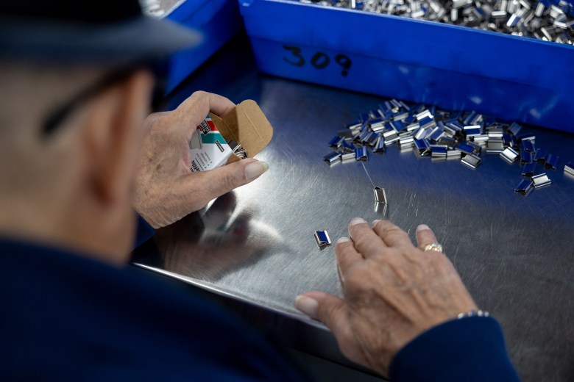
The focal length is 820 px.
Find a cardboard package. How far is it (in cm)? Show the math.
Position in the image: (245, 128)
Edge pixels: (210, 113), (266, 145)
Apparent size = sqrt((266 - 210)**2 + (145 - 113)**2) = 64 px
True size ~ 4.8 cm
Depth = focal length * true size / apparent size = 820 * 4.8 / 64 = 61.5 cm
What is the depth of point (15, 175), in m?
0.318
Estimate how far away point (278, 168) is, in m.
0.645
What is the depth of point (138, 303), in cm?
34.0
